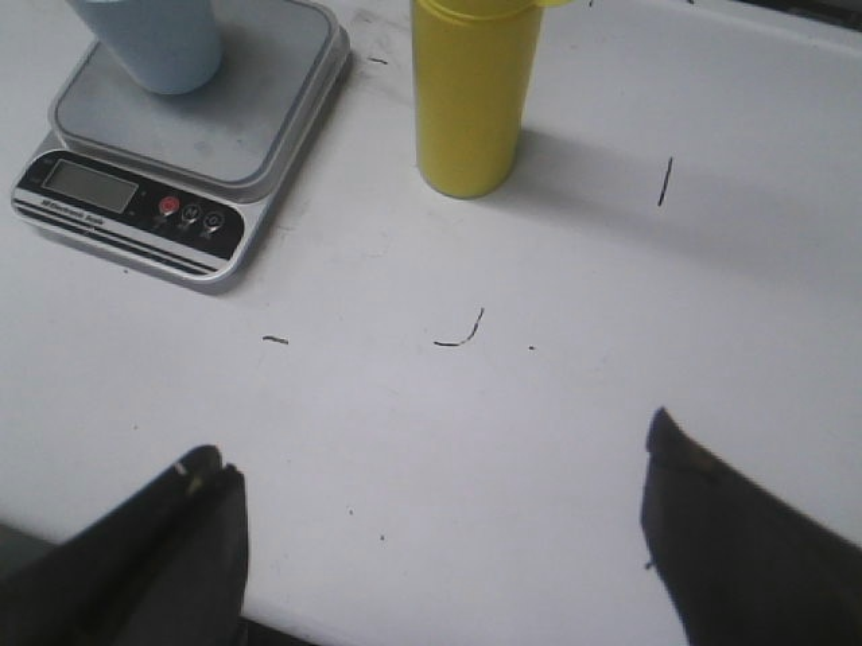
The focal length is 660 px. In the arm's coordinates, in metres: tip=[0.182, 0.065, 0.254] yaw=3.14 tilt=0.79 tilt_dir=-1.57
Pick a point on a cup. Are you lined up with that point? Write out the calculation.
Cup: at (166, 41)
Going straight down, the gripper lands at: (447, 571)
Offset right in the image ≈ -0.141 m
Offset up in the image ≈ 0.259 m
Image right, in the arm's axes = (cos(yaw), sin(yaw)) = (cos(3.14), sin(3.14)) = (-1.000, 0.002)
Image up, in the arm's axes = (-sin(yaw), cos(yaw)) = (-0.002, -1.000)
Move = offset right × image right + offset up × image up = -0.141 × (-1.000, 0.002) + 0.259 × (-0.002, -1.000) = (0.140, -0.259) m
Target = tip + move = (0.182, 0.065) + (0.140, -0.259) = (0.322, -0.194) m
Length of the move = √(0.140² + (-0.259)²) = 0.294 m
Lined up (within 0.02 m)? 0.294 ≥ 0.02, so no
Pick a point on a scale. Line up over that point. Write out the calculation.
Scale: at (159, 182)
Going straight down, the gripper lands at: (447, 571)
Offset right in the image ≈ -0.164 m
Offset up in the image ≈ 0.217 m
Image right, in the arm's axes = (cos(yaw), sin(yaw)) = (cos(3.14), sin(3.14)) = (-1.000, 0.002)
Image up, in the arm's axes = (-sin(yaw), cos(yaw)) = (-0.002, -1.000)
Move = offset right × image right + offset up × image up = -0.164 × (-1.000, 0.002) + 0.217 × (-0.002, -1.000) = (0.164, -0.217) m
Target = tip + move = (0.182, 0.065) + (0.164, -0.217) = (0.346, -0.152) m
Length of the move = √(0.164² + (-0.217)²) = 0.272 m
Lined up to begin with (within 0.02 m)? 0.272 ≥ 0.02, so no
